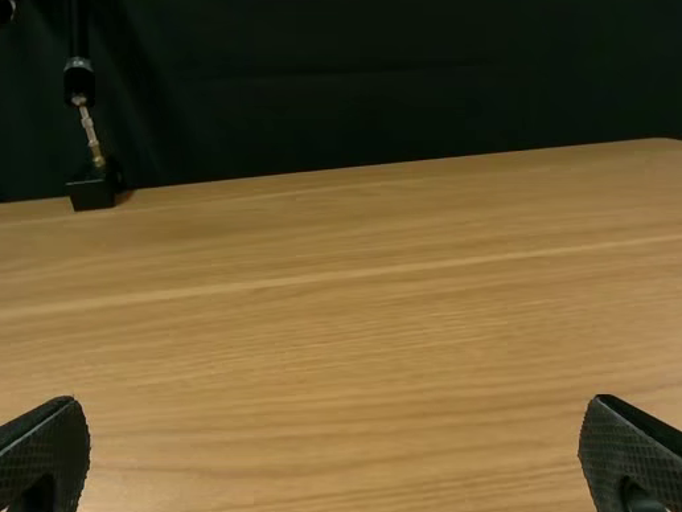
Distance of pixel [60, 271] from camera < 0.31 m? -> No.
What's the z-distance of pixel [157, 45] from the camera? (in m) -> It's about 0.633 m away.
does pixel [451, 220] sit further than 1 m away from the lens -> No.
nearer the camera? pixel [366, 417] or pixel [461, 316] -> Pixel [366, 417], I think.
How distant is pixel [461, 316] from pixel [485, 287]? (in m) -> It's about 0.041 m.
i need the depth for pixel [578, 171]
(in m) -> The camera is 0.571 m from pixel [578, 171].
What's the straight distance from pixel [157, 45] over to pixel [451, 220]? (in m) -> My estimate is 0.433 m.
